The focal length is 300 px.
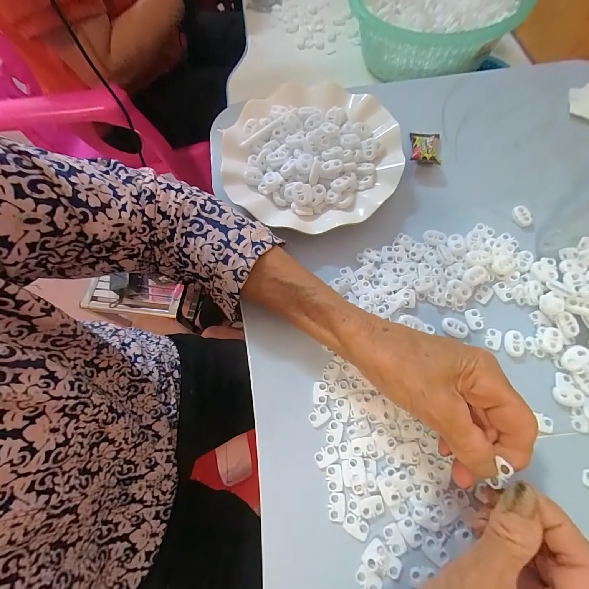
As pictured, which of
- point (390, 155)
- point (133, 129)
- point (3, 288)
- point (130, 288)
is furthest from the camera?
point (130, 288)

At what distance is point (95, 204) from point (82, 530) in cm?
26.5

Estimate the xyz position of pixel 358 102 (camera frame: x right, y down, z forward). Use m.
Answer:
(0.071, -0.214, 0.330)

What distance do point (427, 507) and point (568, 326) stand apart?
0.615ft

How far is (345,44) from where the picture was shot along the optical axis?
0.522m

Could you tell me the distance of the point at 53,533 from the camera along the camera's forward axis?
0.712 feet

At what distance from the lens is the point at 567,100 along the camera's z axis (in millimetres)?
339

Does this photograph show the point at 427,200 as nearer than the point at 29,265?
No

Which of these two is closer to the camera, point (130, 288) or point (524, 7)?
point (524, 7)

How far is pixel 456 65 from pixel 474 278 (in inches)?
13.12

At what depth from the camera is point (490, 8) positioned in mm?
395

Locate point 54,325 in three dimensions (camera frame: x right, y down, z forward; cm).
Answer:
(-18.3, 2.4, 22.5)

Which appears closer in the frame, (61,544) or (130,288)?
(61,544)

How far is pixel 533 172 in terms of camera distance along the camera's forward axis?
31.8cm

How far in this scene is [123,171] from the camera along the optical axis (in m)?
0.242

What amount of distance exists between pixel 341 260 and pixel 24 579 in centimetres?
32.8

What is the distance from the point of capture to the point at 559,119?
335 mm

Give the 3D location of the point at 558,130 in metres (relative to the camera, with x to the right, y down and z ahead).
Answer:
(0.296, -0.183, 0.331)

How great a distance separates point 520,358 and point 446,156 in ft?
0.728

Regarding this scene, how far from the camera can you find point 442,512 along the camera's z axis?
213 millimetres

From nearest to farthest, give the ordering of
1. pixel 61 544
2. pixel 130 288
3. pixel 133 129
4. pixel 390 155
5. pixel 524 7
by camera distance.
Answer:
1. pixel 61 544
2. pixel 390 155
3. pixel 524 7
4. pixel 133 129
5. pixel 130 288

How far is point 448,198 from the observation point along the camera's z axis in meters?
0.317

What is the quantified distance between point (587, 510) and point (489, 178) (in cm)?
30.2
